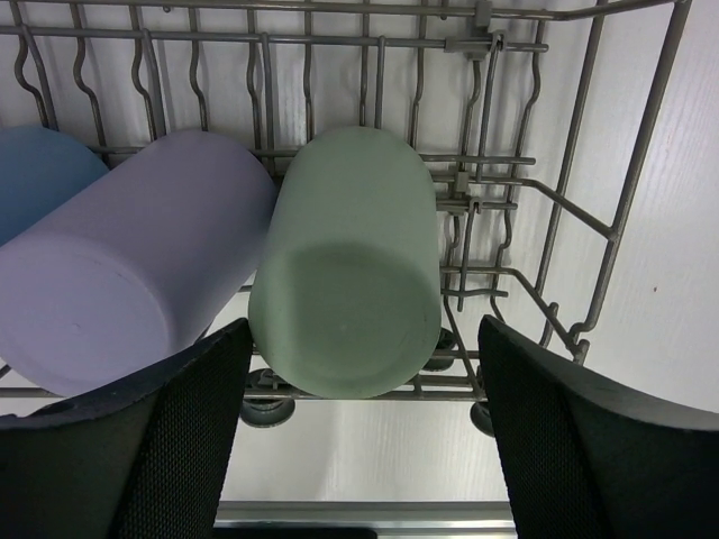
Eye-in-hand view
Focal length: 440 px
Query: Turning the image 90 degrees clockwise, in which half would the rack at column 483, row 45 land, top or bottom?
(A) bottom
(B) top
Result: A
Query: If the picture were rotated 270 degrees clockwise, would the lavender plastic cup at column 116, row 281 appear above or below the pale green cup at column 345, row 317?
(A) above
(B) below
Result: B
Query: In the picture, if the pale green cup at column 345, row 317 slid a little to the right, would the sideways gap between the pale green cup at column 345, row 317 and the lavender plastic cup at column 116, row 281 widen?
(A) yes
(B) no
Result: A
